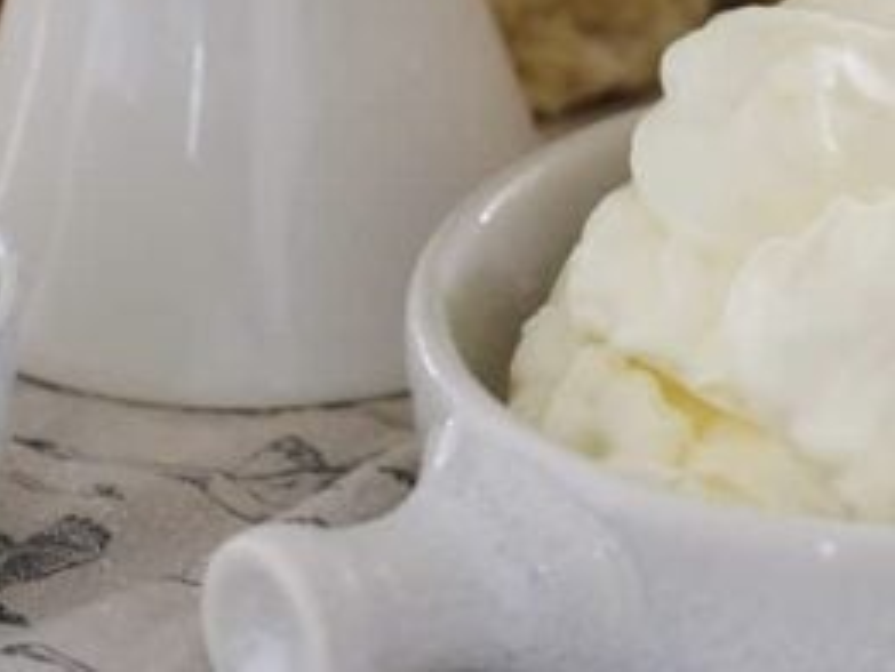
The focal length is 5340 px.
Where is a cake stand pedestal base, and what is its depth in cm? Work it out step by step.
Pixel: (231, 159)
Edges: (12, 234), (505, 70)
Span in the image = sqrt((505 - 12)**2 + (234 - 70)**2) = 520 px
Actual span ~ 7.2 cm
Distance = focal length * actual span / span in the image = 5340 * 7.2 / 520 = 73.9 cm
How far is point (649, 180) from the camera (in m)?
0.658
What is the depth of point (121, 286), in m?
0.737
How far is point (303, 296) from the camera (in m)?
0.736
